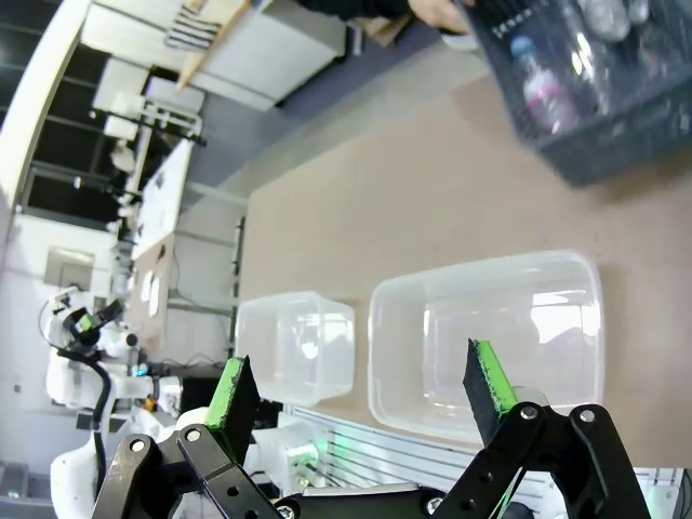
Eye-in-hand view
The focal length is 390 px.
> For the spot at (289, 336) and the spot at (31, 180), which is farther from the camera? Answer in a sentence.
Of the spot at (289, 336) and the spot at (31, 180), the one with the larger depth is the spot at (31, 180).
> In this picture, how far from the camera is the spot at (229, 218)? Answer in a sentence.
Looking through the camera, the spot at (229, 218) is about 3.40m away.
> Could you estimate how far the spot at (226, 241) is from the camera? Answer in a sentence.
The estimated depth of the spot at (226, 241) from the camera is 3.34m.
> how far away is the spot at (32, 281) from the camera in this shot
Answer in a sentence.
The camera sees the spot at (32, 281) at a depth of 3.89m.
> For this image, determine the depth of the spot at (421, 348). Answer in a sentence.
From where the picture was taken, the spot at (421, 348) is about 0.62m away.
> Need depth of the spot at (598, 449) from the camera. Answer in a sentence.
From the look of it, the spot at (598, 449) is 0.08m from the camera.
